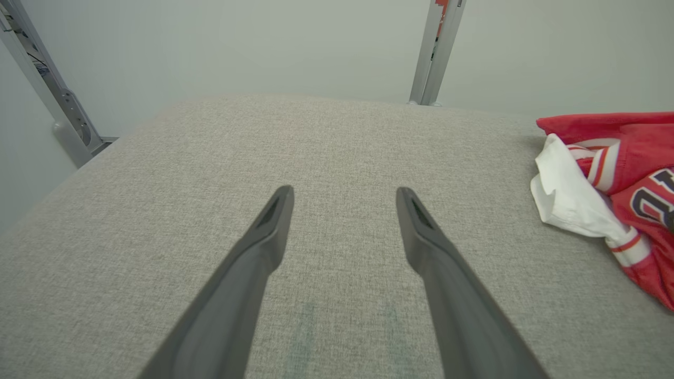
Operator: Can you tell how far pixel x=208, y=172 is from the camera?
A) 36 centimetres
B) 24 centimetres
C) 54 centimetres
Robot: B
Operator: Measure the straight-line distance from pixel x=271, y=114 to pixel x=168, y=155.
A) 13 centimetres
B) 6 centimetres
Robot: A
Operator: How much is the distance from pixel x=208, y=172 to pixel x=88, y=211?
A) 27 centimetres
B) 10 centimetres
C) 45 centimetres
D) 17 centimetres
Robot: B
Operator: From the camera's point of view, how much farther is pixel x=271, y=114 than pixel x=577, y=149?
A) 5 centimetres
B) 9 centimetres
Robot: B
Operator: Which has the larger distance to the camera, pixel x=168, y=155 or pixel x=532, y=249?
A) pixel x=532, y=249
B) pixel x=168, y=155
Robot: B
